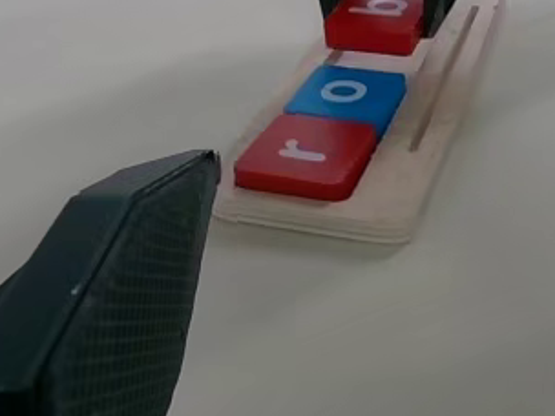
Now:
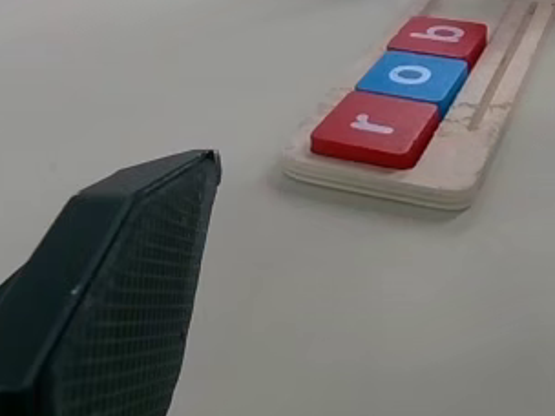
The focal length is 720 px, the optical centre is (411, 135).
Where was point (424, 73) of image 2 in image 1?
[359, 89]
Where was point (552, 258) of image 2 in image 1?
[503, 294]
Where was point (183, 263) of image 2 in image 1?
on the gripper
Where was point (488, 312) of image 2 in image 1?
[434, 364]
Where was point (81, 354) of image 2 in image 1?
on the gripper
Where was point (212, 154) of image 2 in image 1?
on the gripper
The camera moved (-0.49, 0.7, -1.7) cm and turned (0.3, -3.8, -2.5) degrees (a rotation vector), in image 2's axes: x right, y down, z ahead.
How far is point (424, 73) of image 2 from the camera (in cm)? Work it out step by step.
Same point in image 1: (359, 89)
Lens distortion: small
Corrected for the turn = (359, 89) rotated by (-0.3, 3.8, 2.5) degrees = (409, 92)
Disparity in y = 92 - 73 = 19 px
Pixels from centre = 92 - 135 = -43 px
Depth = (focal length · move down - pixels from centre · move ahead) / disparity = (720 · 0.7 - (-43) · (-1.7)) / 19 = (504 - 73.1) / 19 = 430.9 / 19 = 22.7 cm
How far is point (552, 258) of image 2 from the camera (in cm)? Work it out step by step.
Same point in image 1: (503, 294)
Lens distortion: small
Corrected for the turn = (503, 294) rotated by (-0.3, 3.8, 2.5) degrees = (545, 305)
Disparity in y = 305 - 258 = 47 px
Pixels from centre = 305 - 135 = 170 px
Depth = (focal length · move down - pixels from centre · move ahead) / disparity = (720 · 0.7 - 170 · (-1.7)) / 47 = (504 - (-289)) / 47 = 793 / 47 = 16.9 cm
